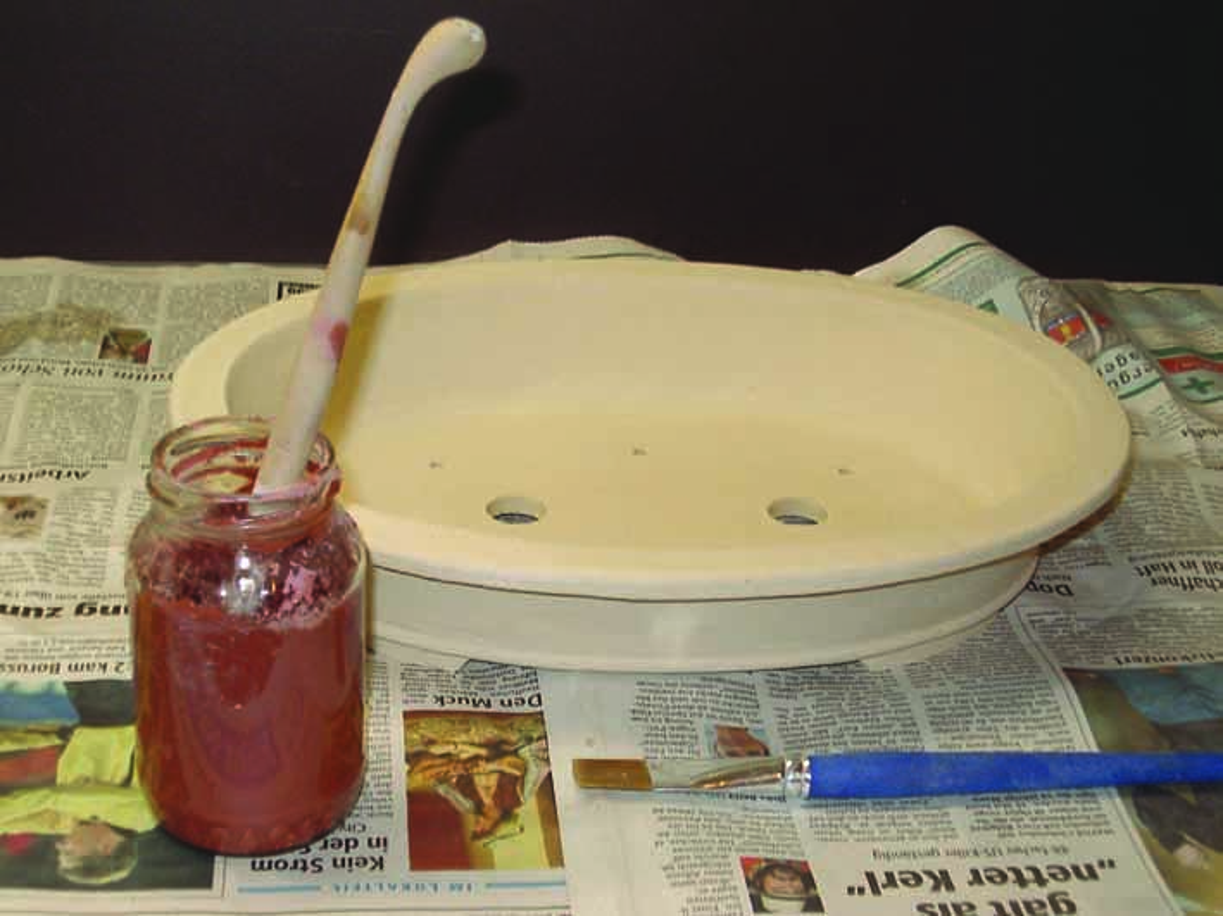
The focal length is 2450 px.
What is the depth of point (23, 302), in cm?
113.7
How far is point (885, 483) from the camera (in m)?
1.037
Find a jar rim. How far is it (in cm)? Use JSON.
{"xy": [233, 473], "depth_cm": 77.5}
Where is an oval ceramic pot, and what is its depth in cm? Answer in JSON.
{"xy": [682, 461], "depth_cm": 103.7}
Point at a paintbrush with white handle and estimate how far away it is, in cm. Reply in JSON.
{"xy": [352, 254], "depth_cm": 73.6}
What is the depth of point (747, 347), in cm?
108.8
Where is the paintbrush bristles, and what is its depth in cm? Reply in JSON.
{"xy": [613, 775], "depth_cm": 84.7}
